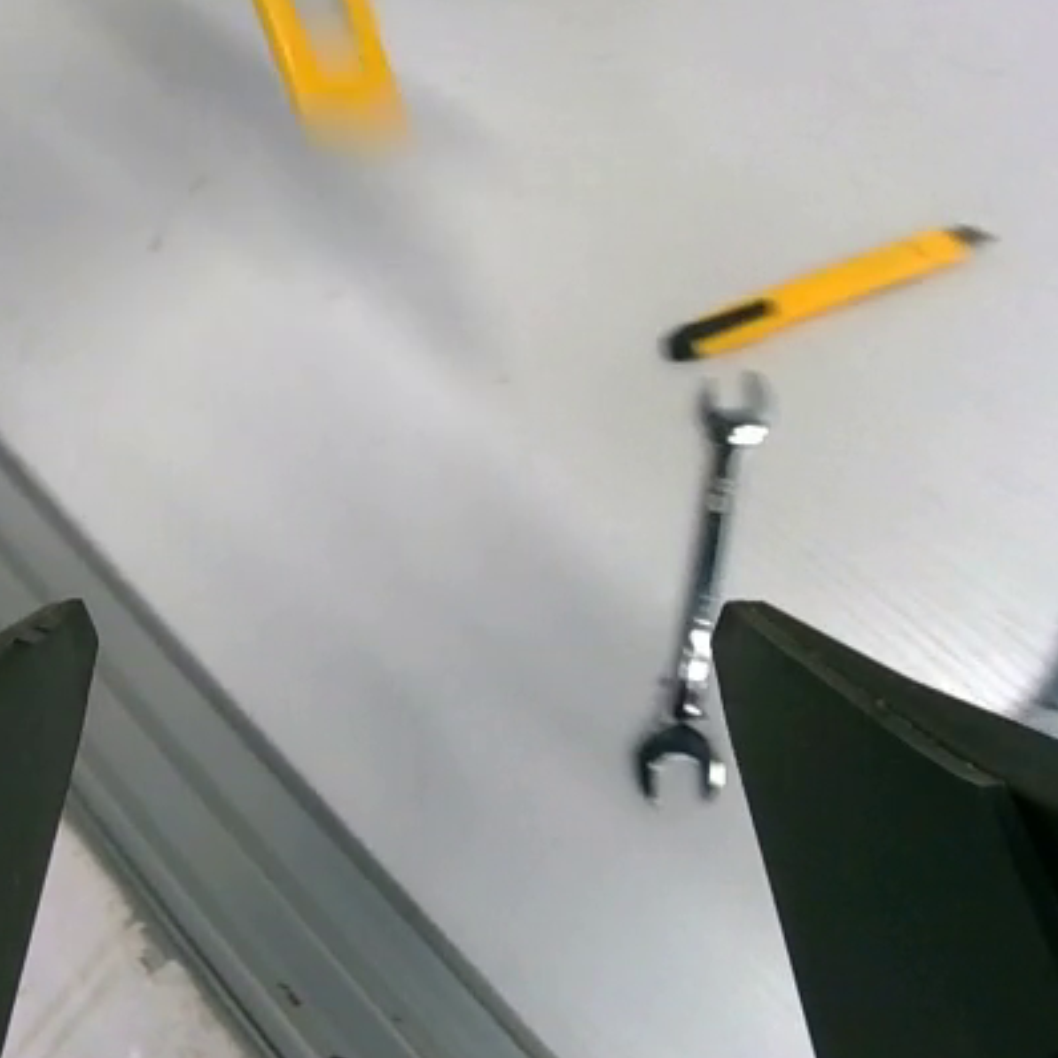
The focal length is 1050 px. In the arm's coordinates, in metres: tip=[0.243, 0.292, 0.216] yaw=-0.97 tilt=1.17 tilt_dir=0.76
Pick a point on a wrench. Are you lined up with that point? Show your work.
Wrench: pixel (735, 429)
Spot straight below the gripper: (646, 712)
Gap right in the image ≈ 0.038 m
Gap up in the image ≈ 0.096 m
Image right, in the arm's axes = (cos(yaw), sin(yaw)) = (cos(-0.97), sin(-0.97)) = (0.565, -0.825)
Image up, in the arm's axes = (-sin(yaw), cos(yaw)) = (0.825, 0.565)
Move = gap right × image right + gap up × image up = 0.038 × (0.565, -0.825) + 0.096 × (0.825, 0.565) = (0.101, 0.023) m
Target = tip + move = (0.243, 0.292) + (0.101, 0.023) = (0.344, 0.315) m
Length of the move = √(0.101² + 0.023²) = 0.104 m
Lined up (within 0.02 m)? 0.104 ≥ 0.02, so no
